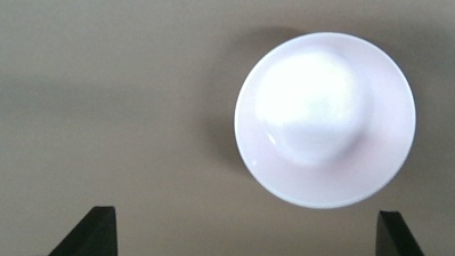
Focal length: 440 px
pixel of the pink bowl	(x=324, y=119)
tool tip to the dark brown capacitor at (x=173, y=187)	not in this picture
